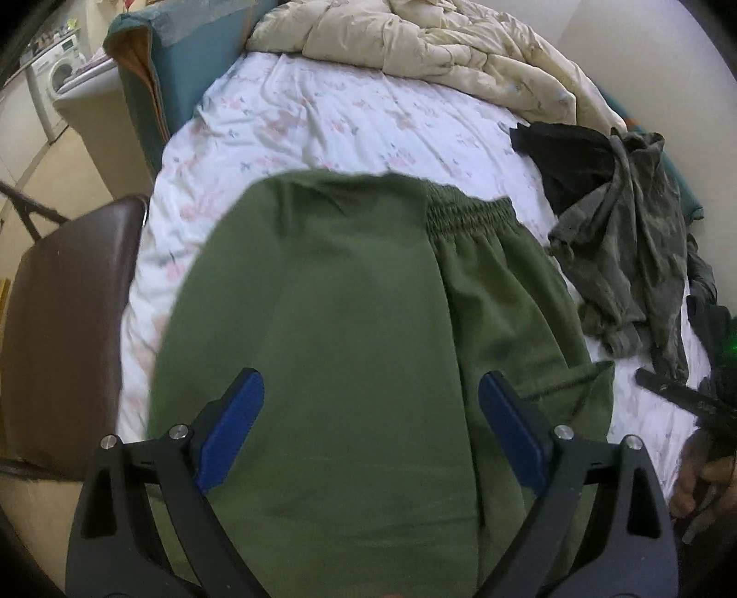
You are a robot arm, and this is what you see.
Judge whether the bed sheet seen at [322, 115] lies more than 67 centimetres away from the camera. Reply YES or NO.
NO.
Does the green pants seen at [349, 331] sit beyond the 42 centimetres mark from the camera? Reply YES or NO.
NO.
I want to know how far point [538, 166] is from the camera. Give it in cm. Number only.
39.9
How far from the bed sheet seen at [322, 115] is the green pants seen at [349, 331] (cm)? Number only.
34.0
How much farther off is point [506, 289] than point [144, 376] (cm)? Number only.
9.8
